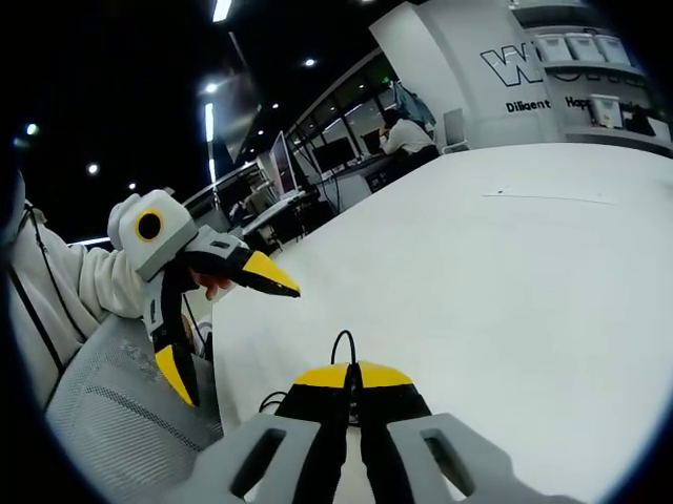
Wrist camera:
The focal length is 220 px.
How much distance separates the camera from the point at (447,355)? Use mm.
~159 mm
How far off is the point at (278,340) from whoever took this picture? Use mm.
~281 mm
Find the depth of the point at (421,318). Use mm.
~209 mm
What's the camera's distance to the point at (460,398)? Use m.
~0.121 m
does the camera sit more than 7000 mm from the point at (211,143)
no
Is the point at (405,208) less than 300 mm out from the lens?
no
